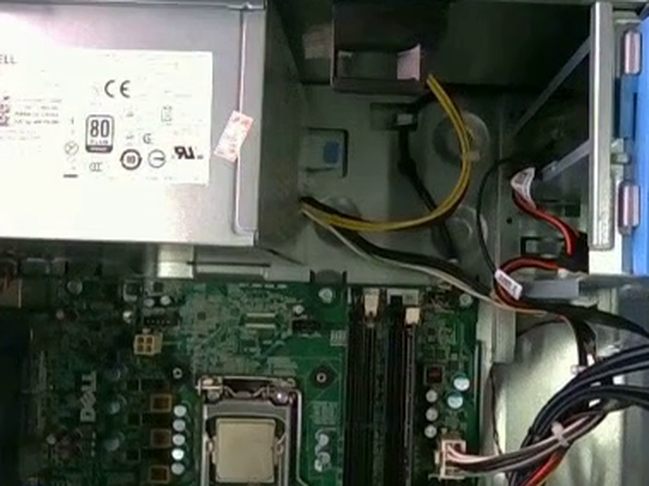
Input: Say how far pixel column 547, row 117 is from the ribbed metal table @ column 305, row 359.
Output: no ribbed metal table visible
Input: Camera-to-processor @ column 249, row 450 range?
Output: 13.7 inches
